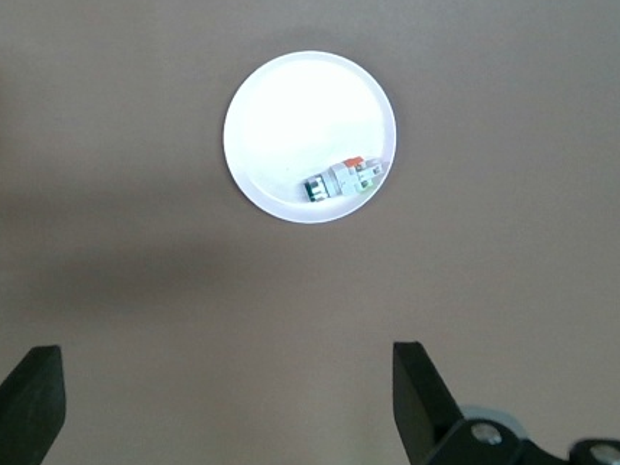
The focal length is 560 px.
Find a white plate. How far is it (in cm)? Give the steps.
Pixel: (308, 111)
Endpoints: (310, 51), (310, 223)
Size in pixels = 223 − 51 = 172 px
Physical size ≈ 18.6 cm
Distance = focal length × physical size ÷ size in pixels = 560 × 18.6 ÷ 172 = 60.6 cm
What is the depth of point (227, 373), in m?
0.650
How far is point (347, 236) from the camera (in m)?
0.631
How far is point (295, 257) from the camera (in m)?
0.634
